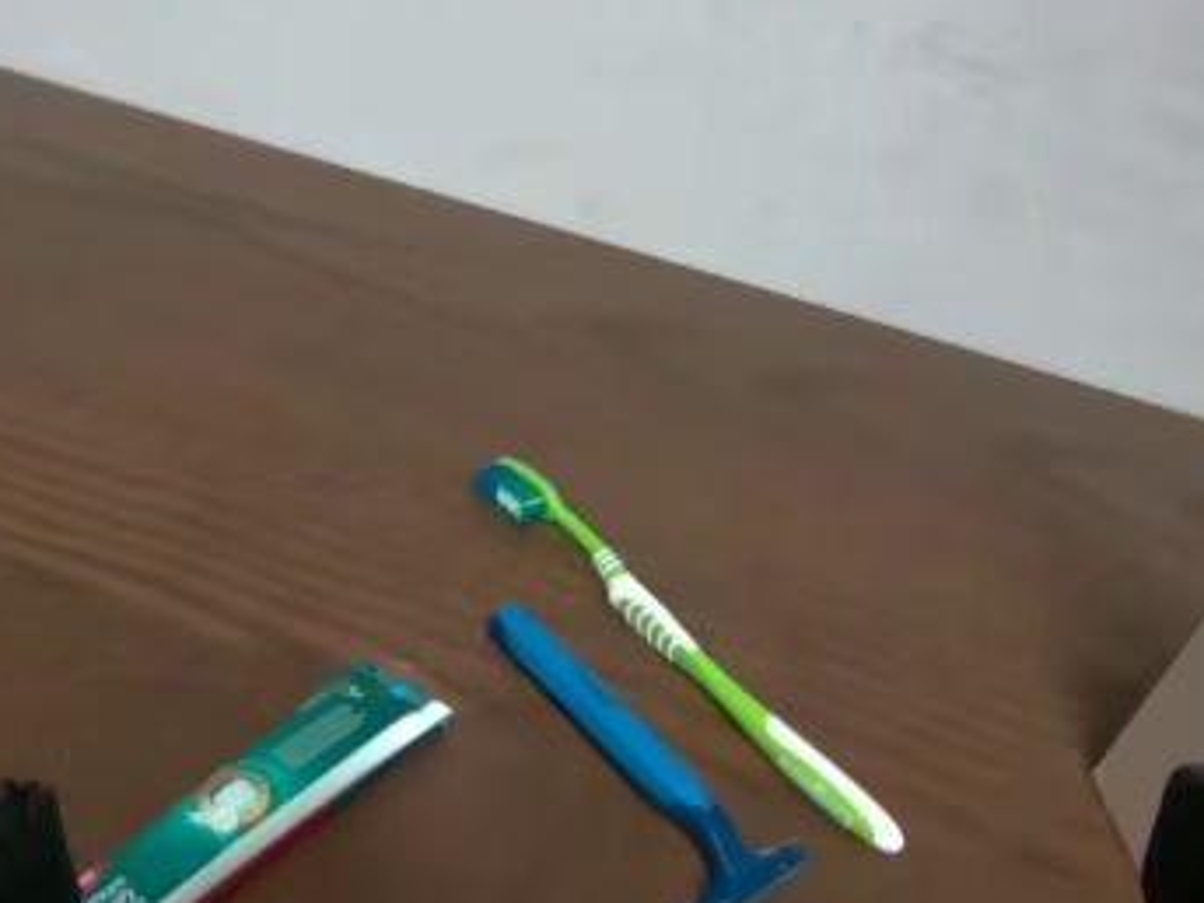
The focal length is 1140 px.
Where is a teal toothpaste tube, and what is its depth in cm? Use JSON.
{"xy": [369, 719], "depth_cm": 29.5}
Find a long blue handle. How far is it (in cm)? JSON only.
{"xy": [561, 673], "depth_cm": 32.6}
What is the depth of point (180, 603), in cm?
32.9
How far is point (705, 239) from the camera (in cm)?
61.0
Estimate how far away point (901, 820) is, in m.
0.33
